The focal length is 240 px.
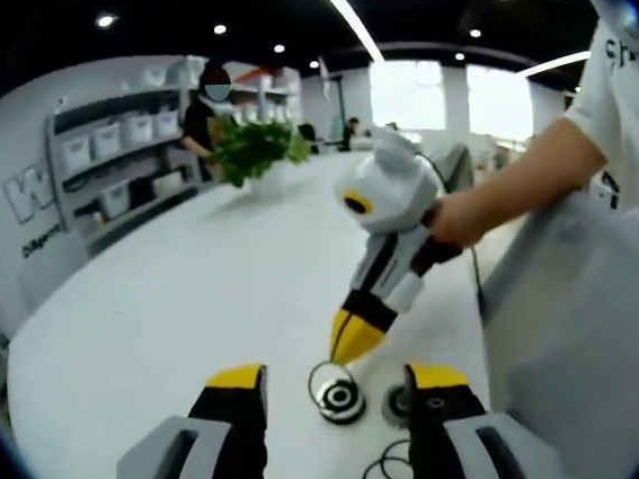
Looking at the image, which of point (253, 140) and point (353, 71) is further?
point (353, 71)

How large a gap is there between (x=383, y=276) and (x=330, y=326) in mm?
127

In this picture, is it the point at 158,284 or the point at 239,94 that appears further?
the point at 239,94

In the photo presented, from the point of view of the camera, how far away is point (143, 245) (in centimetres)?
66.0

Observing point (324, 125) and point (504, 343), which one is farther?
point (324, 125)

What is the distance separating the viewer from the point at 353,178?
186 mm

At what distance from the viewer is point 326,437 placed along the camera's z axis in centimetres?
15.5

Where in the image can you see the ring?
[324,374]

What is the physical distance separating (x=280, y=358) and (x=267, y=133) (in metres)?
0.700

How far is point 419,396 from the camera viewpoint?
69mm

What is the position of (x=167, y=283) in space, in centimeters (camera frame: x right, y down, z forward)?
(-31.7, 8.5, 42.0)

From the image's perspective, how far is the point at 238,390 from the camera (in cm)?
7.8

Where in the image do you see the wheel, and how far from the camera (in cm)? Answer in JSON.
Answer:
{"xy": [339, 400], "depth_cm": 17.2}

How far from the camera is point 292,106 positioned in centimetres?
406.3

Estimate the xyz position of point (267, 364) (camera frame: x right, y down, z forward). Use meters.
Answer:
(-0.059, 0.138, 0.237)

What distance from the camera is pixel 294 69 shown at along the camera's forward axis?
4.019 m

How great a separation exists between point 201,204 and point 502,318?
1.102m

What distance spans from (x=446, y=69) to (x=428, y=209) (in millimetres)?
5558

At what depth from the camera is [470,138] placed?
399.7 cm
